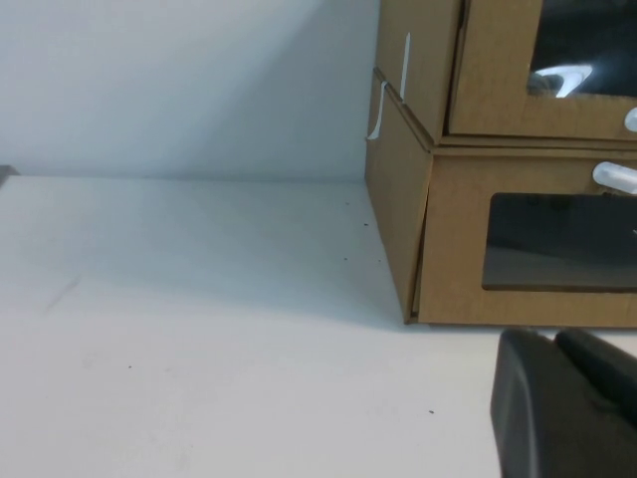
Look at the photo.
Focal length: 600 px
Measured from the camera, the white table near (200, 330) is 42.5 cm away.
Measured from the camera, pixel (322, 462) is 32.4 cm away.
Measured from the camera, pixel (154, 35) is 62.4 cm away.
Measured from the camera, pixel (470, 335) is 43.7 cm away.
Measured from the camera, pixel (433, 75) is 39.3 cm away.
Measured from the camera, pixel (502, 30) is 35.2 cm away.
